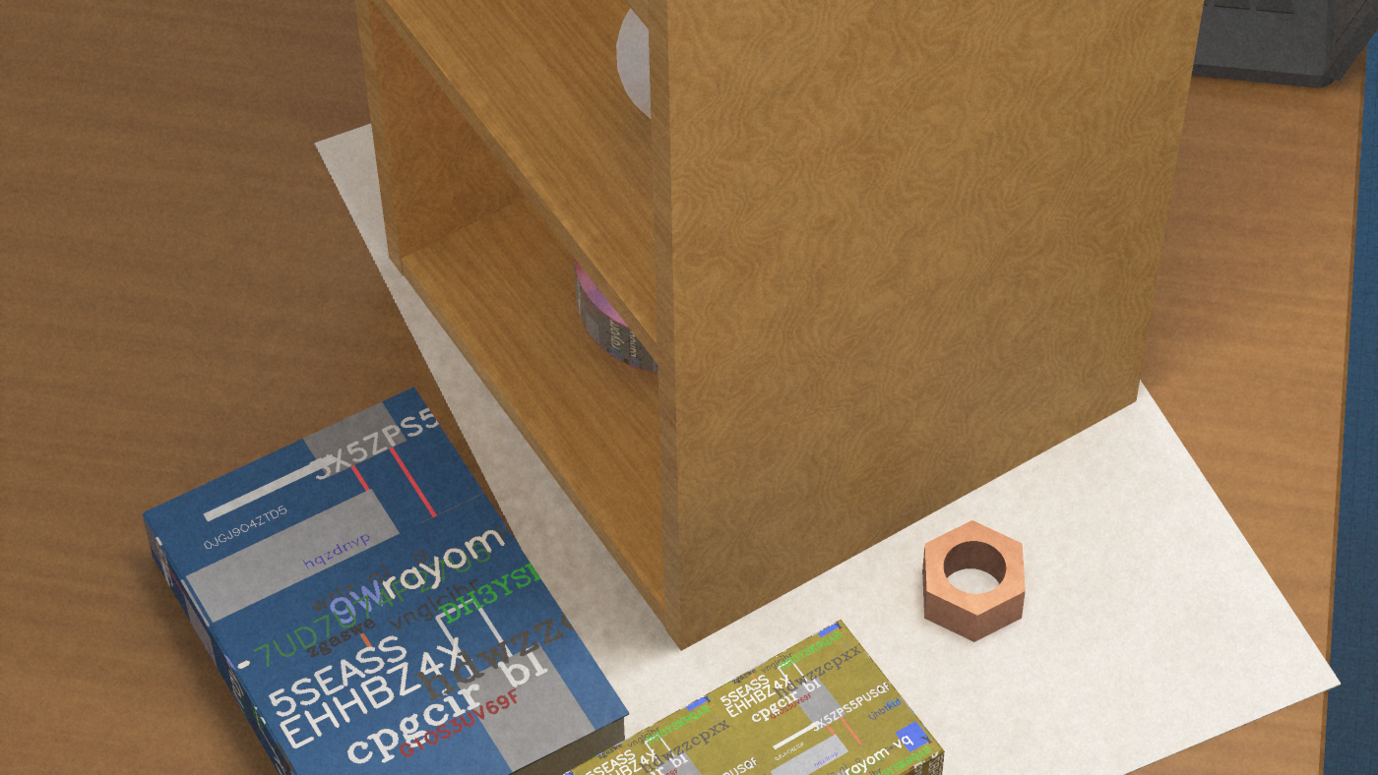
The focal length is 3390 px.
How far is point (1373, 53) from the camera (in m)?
2.698
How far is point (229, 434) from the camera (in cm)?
139.8
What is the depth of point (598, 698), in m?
1.285
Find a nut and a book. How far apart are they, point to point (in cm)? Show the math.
Nut: at (974, 555), depth ~ 134.7 cm
Book: at (381, 610), depth ~ 130.9 cm
Offset in the image plane ~ 23.3 cm
Depth offset = 134.7 - 130.9 = 3.8 cm
Straight-line distance = sqrt(offset in the image plane**2 + depth offset**2) = sqrt(23.3**2 + 3.8**2) = 23.6 cm
